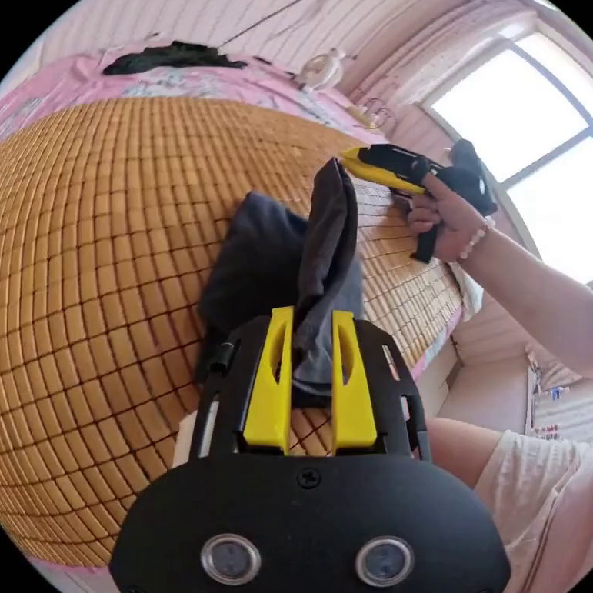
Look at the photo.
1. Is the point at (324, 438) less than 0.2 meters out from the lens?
No.
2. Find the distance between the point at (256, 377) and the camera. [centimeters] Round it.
Maybe 8 centimeters.
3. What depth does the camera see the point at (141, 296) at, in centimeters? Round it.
24 centimeters from the camera.
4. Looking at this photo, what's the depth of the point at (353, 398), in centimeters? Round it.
7 centimeters or so.
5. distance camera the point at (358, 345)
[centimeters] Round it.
It's 9 centimeters away.
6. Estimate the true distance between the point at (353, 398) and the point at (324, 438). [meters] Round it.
The distance is about 0.28 meters.
